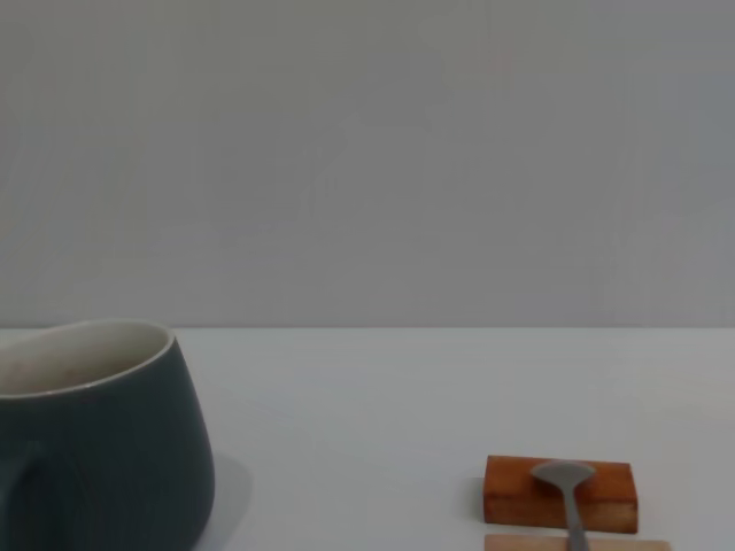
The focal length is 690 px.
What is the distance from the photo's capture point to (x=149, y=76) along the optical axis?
18.88 inches

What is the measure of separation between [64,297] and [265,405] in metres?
0.239

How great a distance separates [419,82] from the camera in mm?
455

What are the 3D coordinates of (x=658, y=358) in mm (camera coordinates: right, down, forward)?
(178, 51, 441)

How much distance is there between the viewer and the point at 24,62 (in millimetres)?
490

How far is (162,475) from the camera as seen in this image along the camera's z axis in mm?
263

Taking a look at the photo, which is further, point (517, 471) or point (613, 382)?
point (613, 382)

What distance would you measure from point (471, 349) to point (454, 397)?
0.246ft

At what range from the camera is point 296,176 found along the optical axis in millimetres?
490

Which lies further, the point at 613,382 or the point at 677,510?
the point at 613,382

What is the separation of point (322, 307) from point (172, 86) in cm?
18.8

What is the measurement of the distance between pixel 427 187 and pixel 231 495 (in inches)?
9.74

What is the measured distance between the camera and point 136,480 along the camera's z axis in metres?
0.254

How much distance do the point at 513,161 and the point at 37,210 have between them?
0.355 meters

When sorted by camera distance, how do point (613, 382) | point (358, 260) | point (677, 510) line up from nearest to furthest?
point (677, 510) < point (613, 382) < point (358, 260)

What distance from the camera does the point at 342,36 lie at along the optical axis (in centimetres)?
45.1

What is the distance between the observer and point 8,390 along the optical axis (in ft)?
0.923

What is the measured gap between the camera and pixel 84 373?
0.308 metres

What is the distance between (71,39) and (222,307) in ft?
0.701

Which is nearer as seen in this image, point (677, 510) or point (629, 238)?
point (677, 510)

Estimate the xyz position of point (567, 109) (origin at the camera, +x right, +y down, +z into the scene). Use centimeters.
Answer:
(12.3, -10.7, 44.8)

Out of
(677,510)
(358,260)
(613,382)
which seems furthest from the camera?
(358,260)

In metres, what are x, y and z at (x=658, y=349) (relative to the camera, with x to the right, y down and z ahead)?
(0.184, 0.047, 0.455)
